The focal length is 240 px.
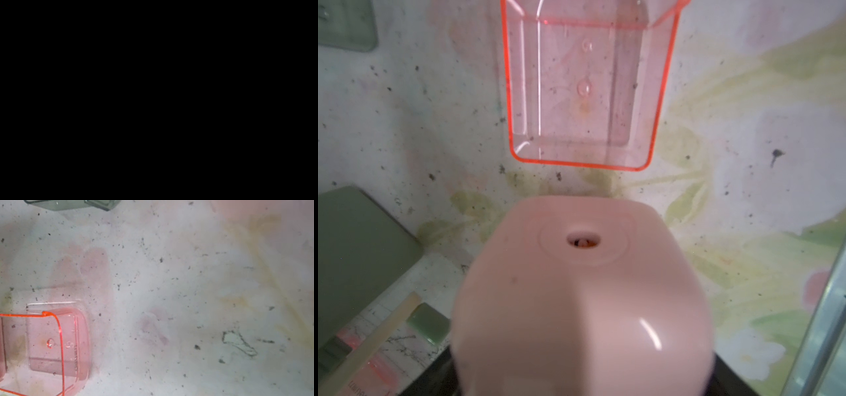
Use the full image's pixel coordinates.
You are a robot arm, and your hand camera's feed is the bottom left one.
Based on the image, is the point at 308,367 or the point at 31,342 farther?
the point at 31,342

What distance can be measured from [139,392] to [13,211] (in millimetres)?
158

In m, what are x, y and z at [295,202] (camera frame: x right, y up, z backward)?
(0.066, 0.044, -0.130)

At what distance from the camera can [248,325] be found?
0.140 m

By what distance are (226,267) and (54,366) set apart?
136mm

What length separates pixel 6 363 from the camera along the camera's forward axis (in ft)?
0.612

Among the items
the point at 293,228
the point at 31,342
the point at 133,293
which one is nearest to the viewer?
the point at 293,228

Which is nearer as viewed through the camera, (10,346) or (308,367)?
(308,367)

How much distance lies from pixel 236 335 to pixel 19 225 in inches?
6.60

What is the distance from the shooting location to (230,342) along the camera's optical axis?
0.143 meters

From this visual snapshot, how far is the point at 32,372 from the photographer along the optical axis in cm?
18.0

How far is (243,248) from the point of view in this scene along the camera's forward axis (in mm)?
137

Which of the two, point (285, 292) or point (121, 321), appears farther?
point (121, 321)

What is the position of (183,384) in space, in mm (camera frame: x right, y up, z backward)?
(14, -49, -151)

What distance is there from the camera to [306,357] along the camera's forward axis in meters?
0.135

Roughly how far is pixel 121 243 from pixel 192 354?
3.05 inches

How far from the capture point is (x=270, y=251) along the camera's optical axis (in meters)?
0.134

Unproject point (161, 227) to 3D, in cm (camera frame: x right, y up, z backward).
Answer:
(0.2, 4.0, -14.6)

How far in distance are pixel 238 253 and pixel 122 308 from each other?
7.4cm

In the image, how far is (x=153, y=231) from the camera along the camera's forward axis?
0.485 ft

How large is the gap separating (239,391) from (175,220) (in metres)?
0.096

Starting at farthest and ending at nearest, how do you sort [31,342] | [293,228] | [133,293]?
[31,342]
[133,293]
[293,228]

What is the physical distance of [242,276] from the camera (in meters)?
0.138
